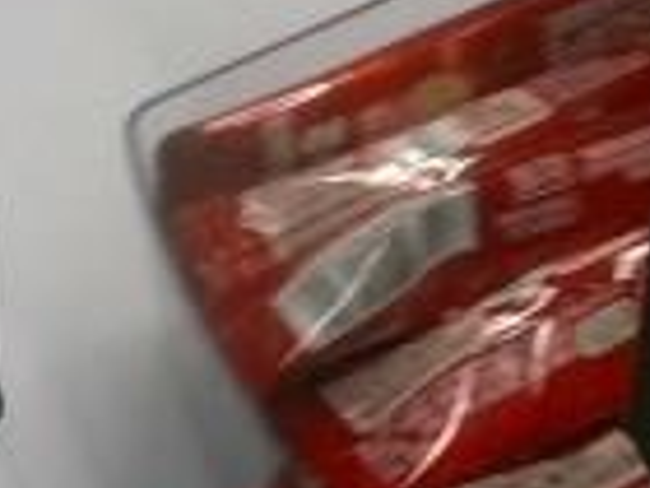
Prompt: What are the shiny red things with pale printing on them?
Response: They are glossy plastic packets.

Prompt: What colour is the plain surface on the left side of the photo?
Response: Light grey

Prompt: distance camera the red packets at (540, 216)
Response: 154 mm

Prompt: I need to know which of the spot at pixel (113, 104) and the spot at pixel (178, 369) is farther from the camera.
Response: the spot at pixel (113, 104)

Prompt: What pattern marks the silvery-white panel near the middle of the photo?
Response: Stripes

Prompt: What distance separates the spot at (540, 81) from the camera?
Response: 180 mm

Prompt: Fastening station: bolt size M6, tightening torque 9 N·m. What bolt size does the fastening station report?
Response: M6

